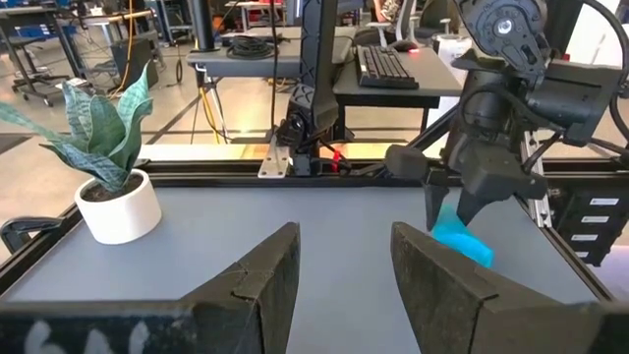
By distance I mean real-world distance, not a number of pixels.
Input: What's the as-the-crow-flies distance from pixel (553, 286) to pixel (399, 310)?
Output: 7.8 inches
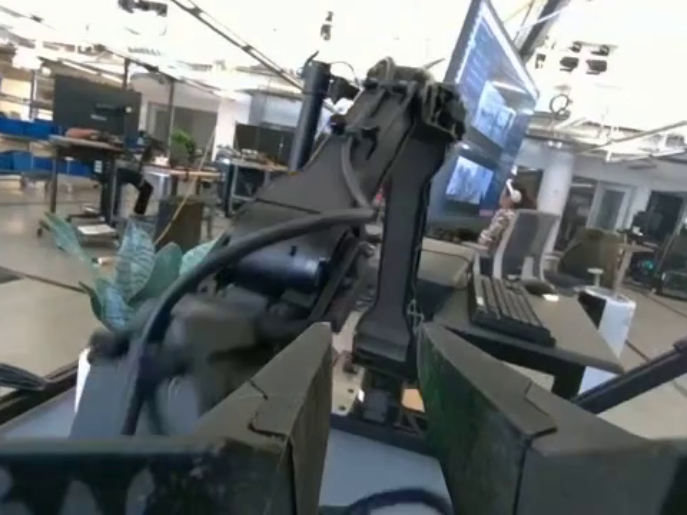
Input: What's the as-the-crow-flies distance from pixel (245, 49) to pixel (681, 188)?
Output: 195.6 inches
